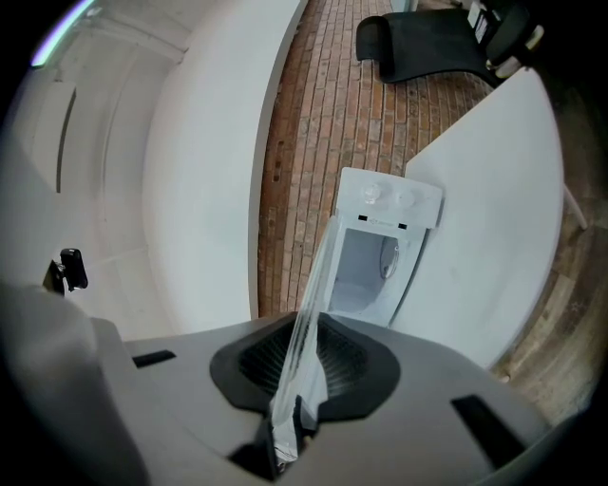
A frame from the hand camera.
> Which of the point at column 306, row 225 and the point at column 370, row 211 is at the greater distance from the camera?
The point at column 306, row 225.
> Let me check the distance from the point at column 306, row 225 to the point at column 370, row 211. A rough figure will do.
Around 46 cm.
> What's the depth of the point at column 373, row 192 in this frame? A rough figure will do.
Around 29 cm.
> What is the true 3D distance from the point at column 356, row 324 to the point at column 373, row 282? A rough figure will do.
Around 60 cm.
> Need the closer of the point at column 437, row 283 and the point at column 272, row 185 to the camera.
The point at column 437, row 283.
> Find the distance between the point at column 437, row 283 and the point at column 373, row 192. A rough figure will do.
Around 26 cm.
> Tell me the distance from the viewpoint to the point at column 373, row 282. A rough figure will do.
Around 60 cm.
